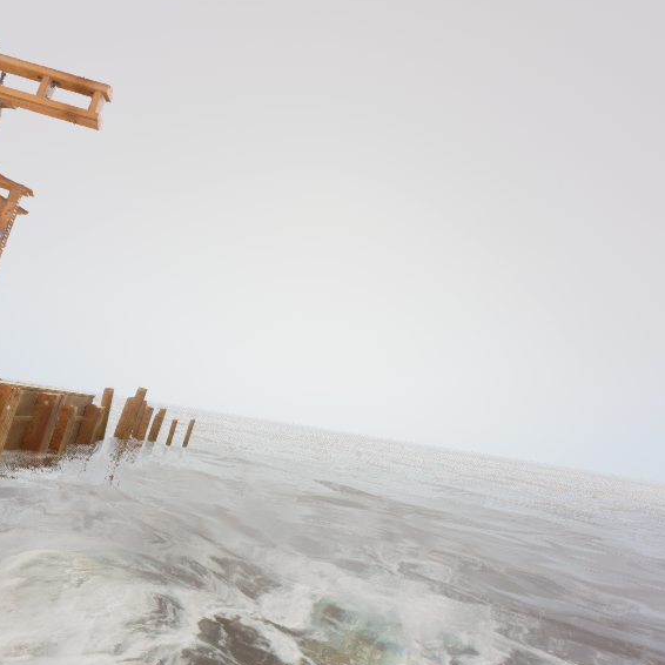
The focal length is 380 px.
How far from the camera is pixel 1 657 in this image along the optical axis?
278 cm

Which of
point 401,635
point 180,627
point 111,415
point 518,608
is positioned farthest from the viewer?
point 111,415

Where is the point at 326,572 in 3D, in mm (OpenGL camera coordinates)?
(-101, -4418, -6678)

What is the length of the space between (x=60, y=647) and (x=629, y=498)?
55.5 m

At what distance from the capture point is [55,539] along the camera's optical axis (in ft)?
21.3

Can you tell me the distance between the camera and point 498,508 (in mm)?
18050

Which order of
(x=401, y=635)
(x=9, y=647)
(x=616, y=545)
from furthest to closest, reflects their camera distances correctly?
(x=616, y=545) → (x=401, y=635) → (x=9, y=647)

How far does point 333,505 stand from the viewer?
500 inches

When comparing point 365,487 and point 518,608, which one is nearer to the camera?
point 518,608

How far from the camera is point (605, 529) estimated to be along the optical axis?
1642 centimetres

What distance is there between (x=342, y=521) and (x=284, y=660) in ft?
25.2

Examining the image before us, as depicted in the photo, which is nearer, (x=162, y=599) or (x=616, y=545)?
(x=162, y=599)

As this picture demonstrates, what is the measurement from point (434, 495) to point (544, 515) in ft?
17.9

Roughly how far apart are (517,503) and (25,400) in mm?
23264

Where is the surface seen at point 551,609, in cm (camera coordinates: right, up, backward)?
(399, -505, -642)

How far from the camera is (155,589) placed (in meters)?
5.24

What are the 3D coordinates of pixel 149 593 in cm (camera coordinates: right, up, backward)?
(-248, -359, -509)

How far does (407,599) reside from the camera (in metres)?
6.00

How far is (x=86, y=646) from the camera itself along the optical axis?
3130 millimetres

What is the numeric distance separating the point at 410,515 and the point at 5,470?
11523 millimetres

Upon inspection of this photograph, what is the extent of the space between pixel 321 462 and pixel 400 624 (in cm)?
2367

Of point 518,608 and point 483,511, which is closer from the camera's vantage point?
point 518,608

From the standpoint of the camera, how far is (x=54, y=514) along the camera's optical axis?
7.82 m
